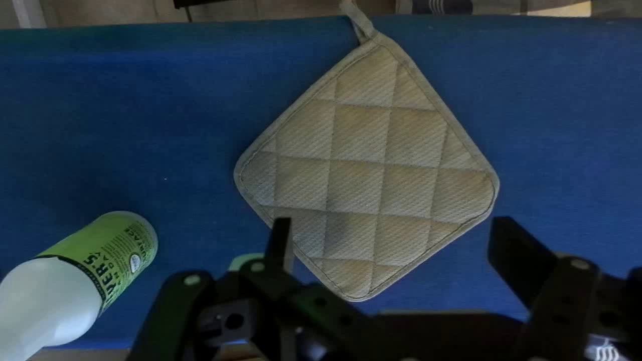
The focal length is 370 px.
Estimate the distance from the camera to the spot at <339, 290>. Tell me briefly.
Answer:
40.4 cm from the camera.
Guess how far the green-labelled spray bottle located at <83, 276> is from the lens. Tell me briefly.
Answer:
Estimated at 27.4 cm.
Give the depth of the spot at <233, 224> relative to the camera. Tell me briefly.
Answer:
Around 39.1 cm.
camera to the spot at <168, 205> distance pls
Tell me briefly.
Answer:
It's about 38.4 cm away.
Estimate how far the spot at <518, 19> lies from the green-labelled spray bottle located at <83, 276> in the physical scene. Tell me briefly.
Answer:
Best guess: 42.6 cm.
Which object lies further away from the lens, the spot at <187, 118> or the spot at <600, 320>? Tell me briefly.
Answer:
The spot at <187, 118> lies farther out.
Please tell me the depth of the spot at <269, 103> as seen from the camera. Tell me briefly.
Answer:
Maybe 35.5 cm.
